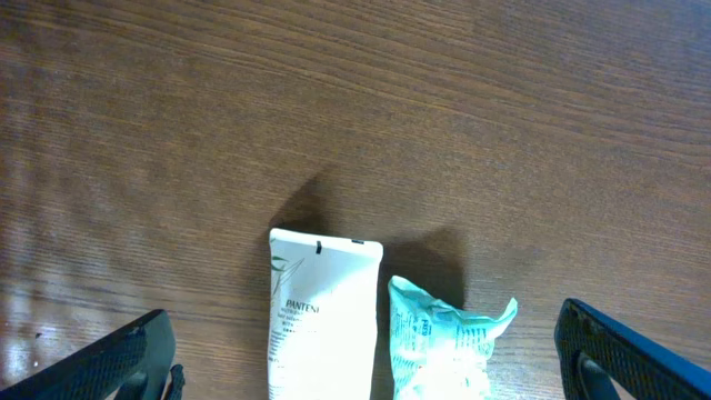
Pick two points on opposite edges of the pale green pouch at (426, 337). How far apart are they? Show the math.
Physical size ≈ 6.1 cm
Endpoints: (390, 337), (494, 337)
Apparent size = 494 - 390 = 104 px
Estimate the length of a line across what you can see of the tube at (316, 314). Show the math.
Physical size ≈ 6.0 cm
Endpoints: (270, 314), (374, 316)
Apparent size = √((374 - 270)² + (316 - 314)²) = 104 px
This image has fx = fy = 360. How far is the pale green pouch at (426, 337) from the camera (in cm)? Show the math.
Depth = focal length · physical size / apparent size = 360 · 6.1 / 104 = 21.1 cm
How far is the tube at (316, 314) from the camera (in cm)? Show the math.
Depth = focal length · physical size / apparent size = 360 · 6.0 / 104 = 20.8 cm
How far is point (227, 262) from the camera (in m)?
0.23
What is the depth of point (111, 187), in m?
0.22
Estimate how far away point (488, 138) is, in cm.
23.9
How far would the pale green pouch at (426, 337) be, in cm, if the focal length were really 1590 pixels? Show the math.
Depth = focal length · physical size / apparent size = 1590 · 6.1 / 104 = 93.3 cm
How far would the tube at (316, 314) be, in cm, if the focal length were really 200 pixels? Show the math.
Depth = focal length · physical size / apparent size = 200 · 6.0 / 104 = 11.5 cm
